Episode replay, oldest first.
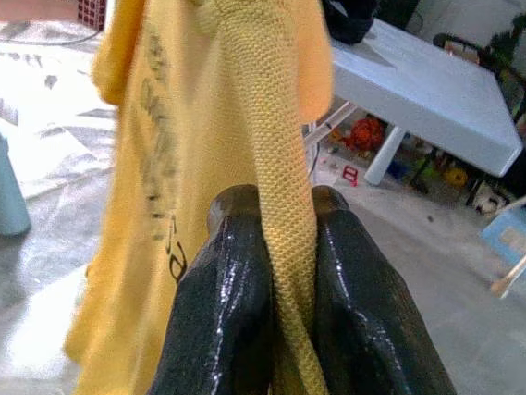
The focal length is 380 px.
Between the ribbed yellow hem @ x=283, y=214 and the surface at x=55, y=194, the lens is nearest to the ribbed yellow hem @ x=283, y=214.
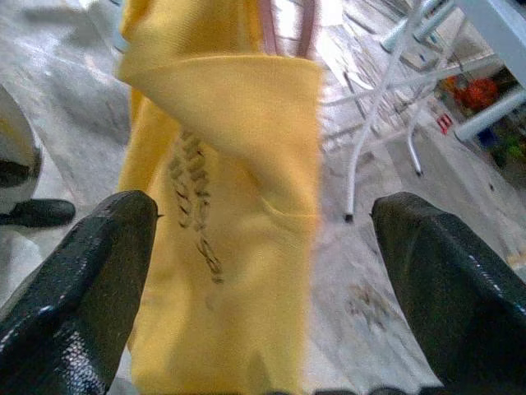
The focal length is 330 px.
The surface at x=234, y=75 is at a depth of 11 centimetres.
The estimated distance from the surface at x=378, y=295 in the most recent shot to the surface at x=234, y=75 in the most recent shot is 112 centimetres.
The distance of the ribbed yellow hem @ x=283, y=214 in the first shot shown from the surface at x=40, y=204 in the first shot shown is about 120 centimetres.
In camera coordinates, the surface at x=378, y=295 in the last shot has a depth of 110 centimetres.
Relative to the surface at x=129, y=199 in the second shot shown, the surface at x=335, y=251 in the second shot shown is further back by 101 centimetres.
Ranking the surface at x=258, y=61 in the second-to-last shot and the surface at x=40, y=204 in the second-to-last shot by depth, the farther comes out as the surface at x=40, y=204 in the second-to-last shot.
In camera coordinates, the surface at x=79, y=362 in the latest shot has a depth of 6 centimetres.
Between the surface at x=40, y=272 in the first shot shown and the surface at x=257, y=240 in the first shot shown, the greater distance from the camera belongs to the surface at x=40, y=272 in the first shot shown.
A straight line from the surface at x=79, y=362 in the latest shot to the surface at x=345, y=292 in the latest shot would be 107 centimetres long.
